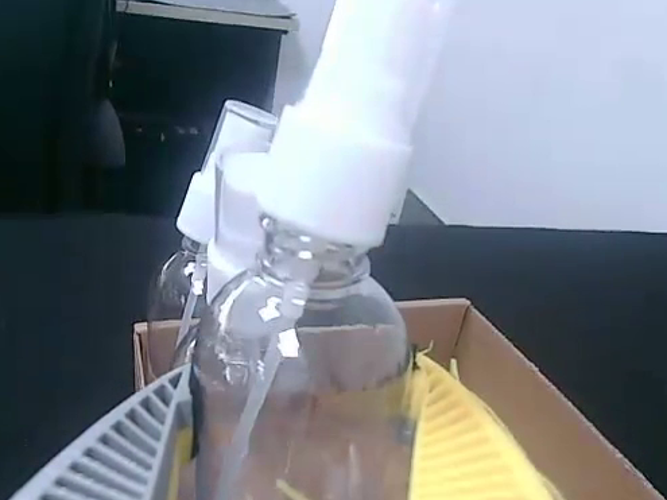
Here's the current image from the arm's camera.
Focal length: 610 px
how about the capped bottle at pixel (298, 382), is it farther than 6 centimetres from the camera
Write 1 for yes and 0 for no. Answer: 1
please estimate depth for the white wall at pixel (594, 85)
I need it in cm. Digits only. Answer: 93.5
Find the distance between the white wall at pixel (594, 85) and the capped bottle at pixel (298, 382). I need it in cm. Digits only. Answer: 94.8
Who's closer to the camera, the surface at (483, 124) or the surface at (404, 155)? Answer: surface at (404, 155)
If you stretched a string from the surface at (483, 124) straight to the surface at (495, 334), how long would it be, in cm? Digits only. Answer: 95.8
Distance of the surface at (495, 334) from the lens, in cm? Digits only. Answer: 28.6
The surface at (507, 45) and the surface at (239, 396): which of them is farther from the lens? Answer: surface at (507, 45)
